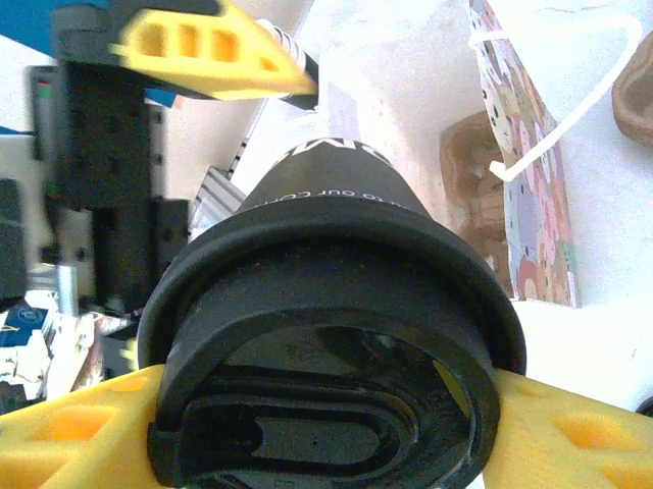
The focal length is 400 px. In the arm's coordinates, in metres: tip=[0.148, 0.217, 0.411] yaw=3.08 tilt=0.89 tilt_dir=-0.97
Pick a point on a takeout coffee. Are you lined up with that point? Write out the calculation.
Takeout coffee: at (337, 306)
Where the gripper would land if lowered straight down: (330, 387)
Offset right in the image ≈ 0.023 m
Offset up in the image ≈ 0.017 m
Image right, in the arm's axes = (cos(yaw), sin(yaw)) = (cos(3.08), sin(3.08)) = (-0.998, 0.062)
Image up, in the arm's axes = (-sin(yaw), cos(yaw)) = (-0.062, -0.998)
Move = offset right × image right + offset up × image up = 0.023 × (-0.998, 0.062) + 0.017 × (-0.062, -0.998) = (-0.024, -0.016) m
New position = tip + move = (0.148, 0.217) + (-0.024, -0.016) = (0.124, 0.201) m
Length of the move = √((-0.024)² + (-0.016)²) = 0.029 m
Lined up (within 0.02 m)? 0.029 ≥ 0.02, so no
